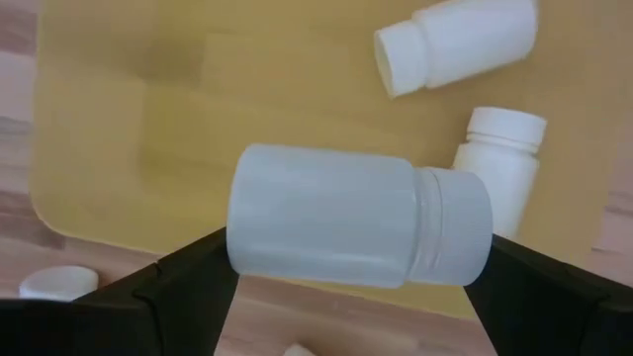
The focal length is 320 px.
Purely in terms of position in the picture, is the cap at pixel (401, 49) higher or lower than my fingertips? Higher.
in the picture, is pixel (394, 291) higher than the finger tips No.
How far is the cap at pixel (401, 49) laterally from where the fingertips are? Right by 1.1 in.
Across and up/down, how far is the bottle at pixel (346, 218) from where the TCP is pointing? Left by 0.1 in, up by 0.7 in.
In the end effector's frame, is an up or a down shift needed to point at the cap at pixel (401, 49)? Up.
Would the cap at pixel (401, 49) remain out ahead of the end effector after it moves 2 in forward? Yes.
